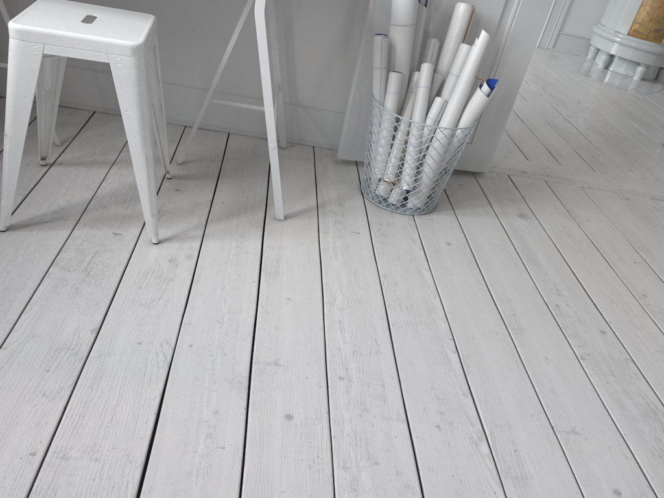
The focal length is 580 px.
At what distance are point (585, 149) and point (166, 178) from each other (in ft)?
7.26

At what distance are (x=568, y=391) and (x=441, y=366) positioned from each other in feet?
1.07

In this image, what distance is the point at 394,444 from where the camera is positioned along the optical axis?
119cm

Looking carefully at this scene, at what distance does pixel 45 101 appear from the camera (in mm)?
1714

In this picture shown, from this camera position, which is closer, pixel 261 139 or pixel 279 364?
pixel 279 364

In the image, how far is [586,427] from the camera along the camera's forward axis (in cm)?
134

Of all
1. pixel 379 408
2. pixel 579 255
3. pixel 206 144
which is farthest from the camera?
pixel 206 144

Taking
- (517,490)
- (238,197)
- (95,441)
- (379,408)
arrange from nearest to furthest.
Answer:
(95,441) → (517,490) → (379,408) → (238,197)

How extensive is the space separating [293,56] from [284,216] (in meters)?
0.71

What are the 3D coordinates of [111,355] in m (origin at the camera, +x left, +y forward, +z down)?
(0.48, 1.24, 0.23)

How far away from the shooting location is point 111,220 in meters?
1.66

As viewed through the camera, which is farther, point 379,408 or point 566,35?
point 566,35

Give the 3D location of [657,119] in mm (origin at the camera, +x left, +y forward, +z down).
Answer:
(-2191, 3867, -857)

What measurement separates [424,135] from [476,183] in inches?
20.4

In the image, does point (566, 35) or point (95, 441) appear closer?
point (95, 441)

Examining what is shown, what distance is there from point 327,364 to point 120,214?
2.62ft

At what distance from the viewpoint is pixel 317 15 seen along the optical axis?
83.1 inches

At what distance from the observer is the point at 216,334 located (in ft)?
4.45

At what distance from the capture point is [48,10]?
4.71 ft

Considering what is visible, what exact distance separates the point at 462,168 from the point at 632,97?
2630 millimetres

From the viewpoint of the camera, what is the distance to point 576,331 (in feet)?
5.40

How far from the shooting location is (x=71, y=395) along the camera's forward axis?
1.14 m

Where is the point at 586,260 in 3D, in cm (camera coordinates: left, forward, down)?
(-89, 202, 5)
